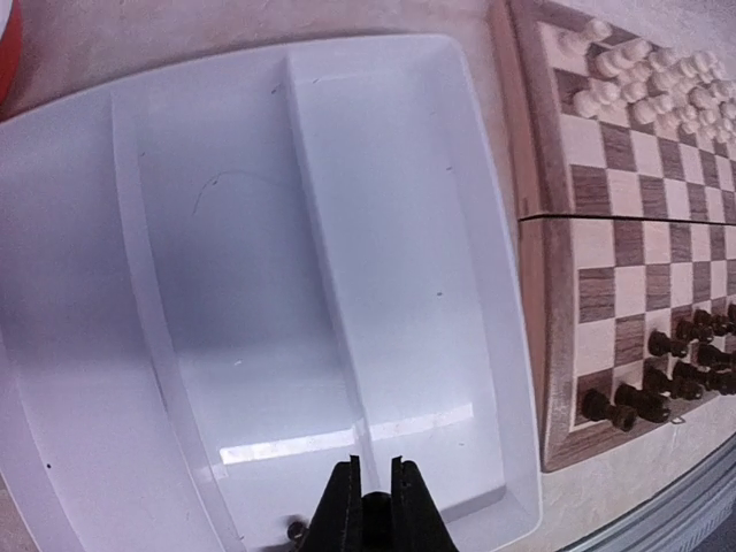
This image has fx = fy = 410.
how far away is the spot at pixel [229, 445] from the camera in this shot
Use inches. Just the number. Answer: 7.1
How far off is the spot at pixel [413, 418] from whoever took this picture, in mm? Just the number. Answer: 203
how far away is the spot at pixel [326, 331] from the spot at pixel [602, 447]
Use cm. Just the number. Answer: 18.3
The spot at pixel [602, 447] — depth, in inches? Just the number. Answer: 8.2
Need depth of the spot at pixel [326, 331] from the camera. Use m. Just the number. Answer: 0.193
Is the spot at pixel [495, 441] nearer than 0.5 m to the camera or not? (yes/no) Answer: yes
